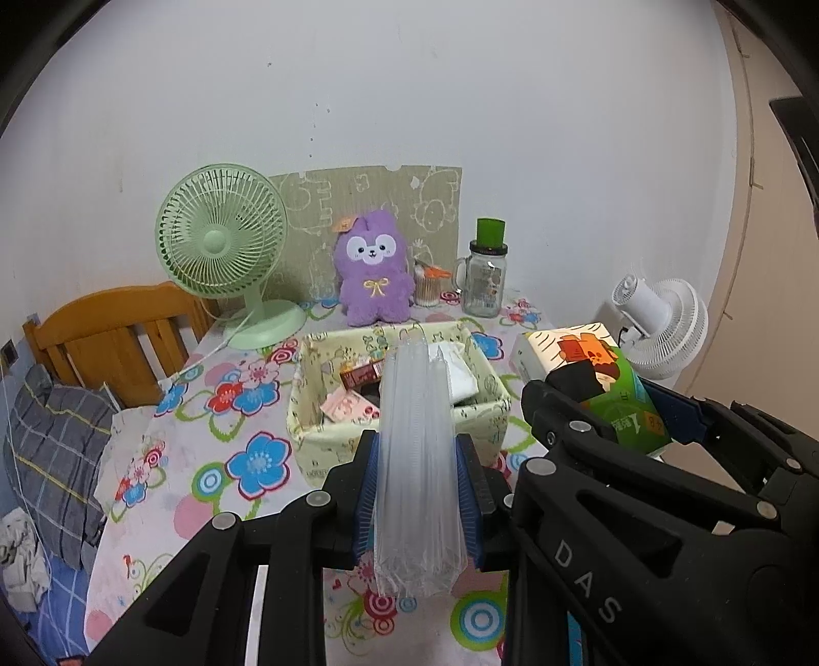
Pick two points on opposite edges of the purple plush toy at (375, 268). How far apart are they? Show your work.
True size: about 12.5 cm
Endpoints: (340, 274), (406, 263)
Apparent size = sqrt((406 - 340)^2 + (274 - 263)^2) = 67 px
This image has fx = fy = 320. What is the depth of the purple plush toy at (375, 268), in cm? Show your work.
Distance = focal length * true size / apparent size = 320 * 12.5 / 67 = 59.7 cm
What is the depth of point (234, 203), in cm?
34.9
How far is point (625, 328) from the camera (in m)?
0.678
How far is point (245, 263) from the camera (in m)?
0.404
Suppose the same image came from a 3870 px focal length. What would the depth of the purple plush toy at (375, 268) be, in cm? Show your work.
Distance = focal length * true size / apparent size = 3870 * 12.5 / 67 = 722.0 cm
